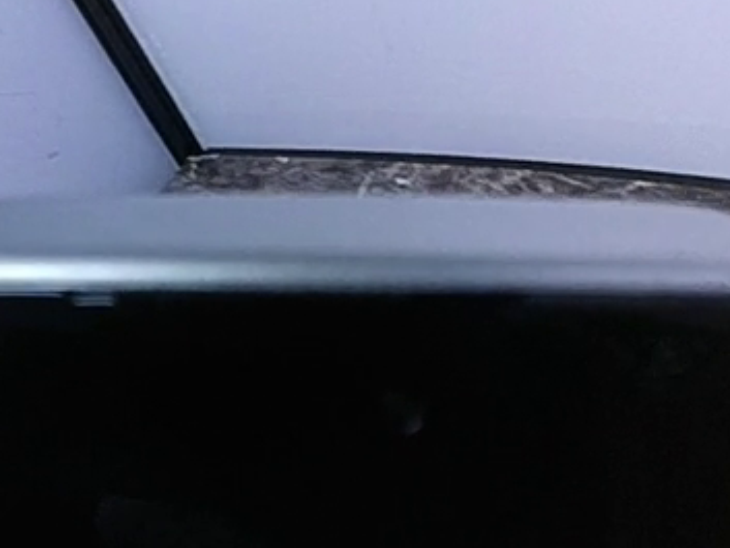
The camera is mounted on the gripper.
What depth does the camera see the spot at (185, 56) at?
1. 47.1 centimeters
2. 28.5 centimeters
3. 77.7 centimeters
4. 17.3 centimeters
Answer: 3
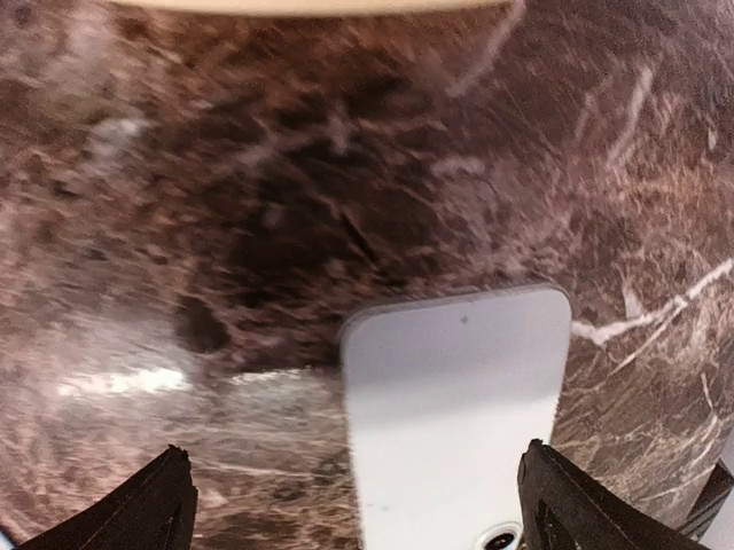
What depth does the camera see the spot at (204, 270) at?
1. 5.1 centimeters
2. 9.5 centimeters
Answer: 2
